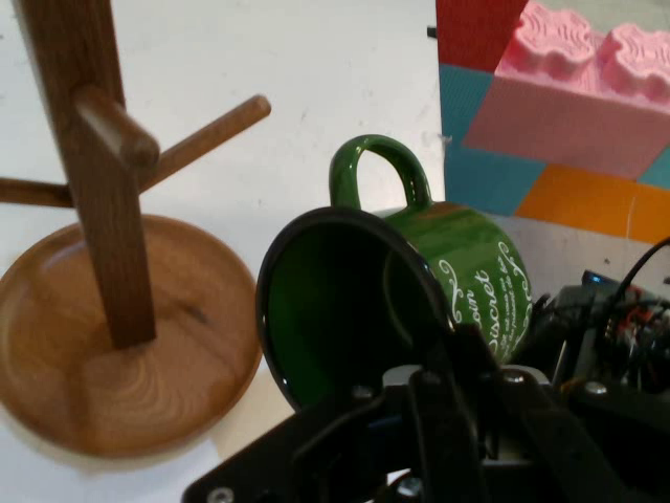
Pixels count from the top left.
Hey, which is nearer the camera, pixel (4,97) or pixel (634,117)?
1. pixel (4,97) 2. pixel (634,117)
1. pixel (4,97)
ok so pixel (157,34) and pixel (641,371), which one is further away from the camera in this shot
1. pixel (641,371) 2. pixel (157,34)
1. pixel (641,371)
Depth to pixel (587,97), please.
1. 653 millimetres 2. 996 millimetres
2. 996 millimetres
At what distance from the camera does pixel (499,186) appear?
1. 1202 millimetres 2. 2318 millimetres
1. 1202 millimetres
